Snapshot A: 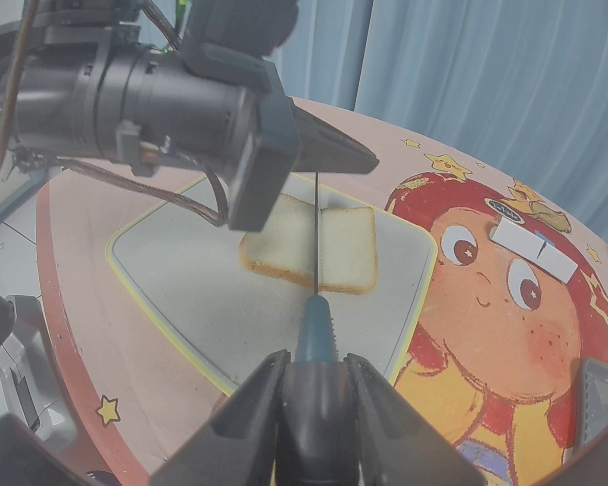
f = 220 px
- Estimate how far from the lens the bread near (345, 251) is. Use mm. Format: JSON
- {"estimate_mm": 166}
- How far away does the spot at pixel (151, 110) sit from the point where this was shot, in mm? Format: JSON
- {"estimate_mm": 67}
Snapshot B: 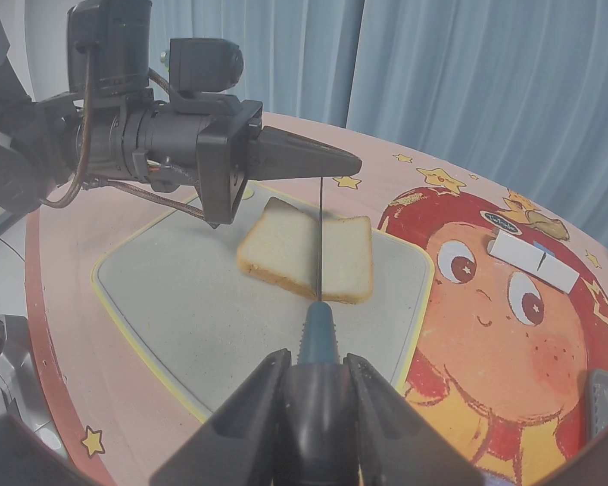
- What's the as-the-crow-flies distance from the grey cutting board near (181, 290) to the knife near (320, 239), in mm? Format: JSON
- {"estimate_mm": 114}
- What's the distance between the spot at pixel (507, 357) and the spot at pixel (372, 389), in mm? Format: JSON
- {"estimate_mm": 144}
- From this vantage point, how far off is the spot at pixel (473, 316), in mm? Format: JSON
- {"estimate_mm": 143}
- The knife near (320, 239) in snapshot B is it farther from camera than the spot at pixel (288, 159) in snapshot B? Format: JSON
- {"estimate": true}
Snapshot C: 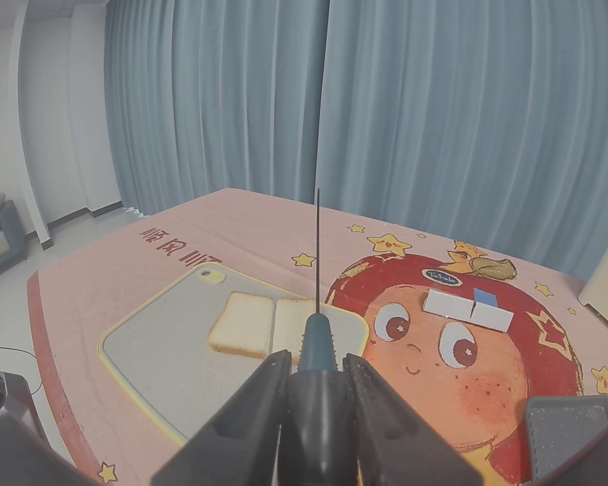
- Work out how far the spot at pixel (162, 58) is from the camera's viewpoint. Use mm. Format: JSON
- {"estimate_mm": 1237}
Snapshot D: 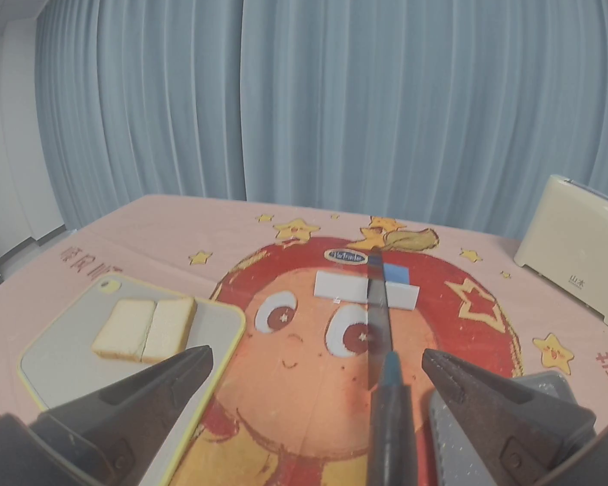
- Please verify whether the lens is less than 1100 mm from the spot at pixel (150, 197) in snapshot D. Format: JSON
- {"estimate": true}
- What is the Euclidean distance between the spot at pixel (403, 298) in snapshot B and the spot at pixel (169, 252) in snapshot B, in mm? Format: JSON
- {"estimate_mm": 196}
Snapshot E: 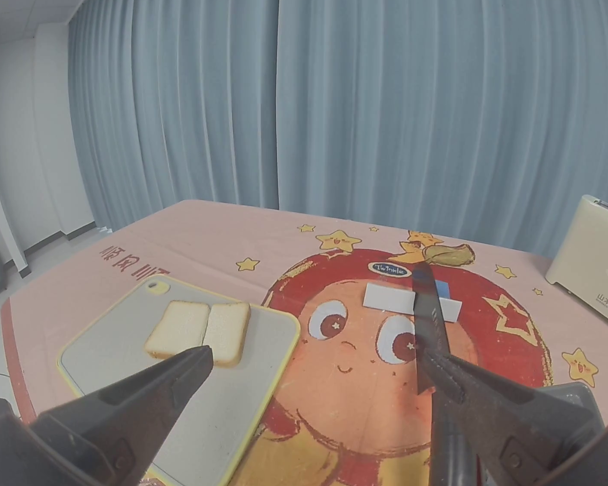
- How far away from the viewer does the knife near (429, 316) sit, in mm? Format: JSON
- {"estimate_mm": 186}
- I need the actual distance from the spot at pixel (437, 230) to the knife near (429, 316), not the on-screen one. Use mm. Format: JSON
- {"estimate_mm": 835}
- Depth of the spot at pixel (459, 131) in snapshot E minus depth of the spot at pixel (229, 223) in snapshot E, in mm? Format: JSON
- {"estimate_mm": 179}
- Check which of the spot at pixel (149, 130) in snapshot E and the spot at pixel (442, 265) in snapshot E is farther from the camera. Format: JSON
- {"estimate": "spot at pixel (149, 130) in snapshot E"}
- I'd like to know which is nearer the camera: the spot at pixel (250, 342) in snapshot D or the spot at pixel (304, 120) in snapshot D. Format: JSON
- {"estimate": "spot at pixel (250, 342) in snapshot D"}
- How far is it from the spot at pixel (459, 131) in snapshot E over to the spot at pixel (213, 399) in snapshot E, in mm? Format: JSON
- {"estimate_mm": 1004}
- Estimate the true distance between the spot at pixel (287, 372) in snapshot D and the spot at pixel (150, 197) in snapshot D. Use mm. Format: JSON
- {"estimate_mm": 655}
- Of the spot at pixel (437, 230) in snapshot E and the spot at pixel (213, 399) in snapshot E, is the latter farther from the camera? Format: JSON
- {"estimate": false}
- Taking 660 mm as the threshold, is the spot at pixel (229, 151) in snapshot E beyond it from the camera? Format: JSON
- {"estimate": true}
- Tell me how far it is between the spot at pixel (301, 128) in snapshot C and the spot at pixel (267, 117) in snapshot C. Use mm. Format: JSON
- {"estimate_mm": 251}
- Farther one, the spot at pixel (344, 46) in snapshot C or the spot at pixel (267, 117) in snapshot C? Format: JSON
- {"estimate": "spot at pixel (267, 117) in snapshot C"}
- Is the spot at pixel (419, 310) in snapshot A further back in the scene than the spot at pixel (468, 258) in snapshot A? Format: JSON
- {"estimate": false}
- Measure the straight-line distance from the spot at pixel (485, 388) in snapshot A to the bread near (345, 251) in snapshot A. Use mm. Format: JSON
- {"estimate_mm": 142}
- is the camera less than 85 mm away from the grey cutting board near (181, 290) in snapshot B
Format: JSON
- {"estimate": false}
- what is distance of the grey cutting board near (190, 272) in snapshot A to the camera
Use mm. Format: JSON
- {"estimate_mm": 160}
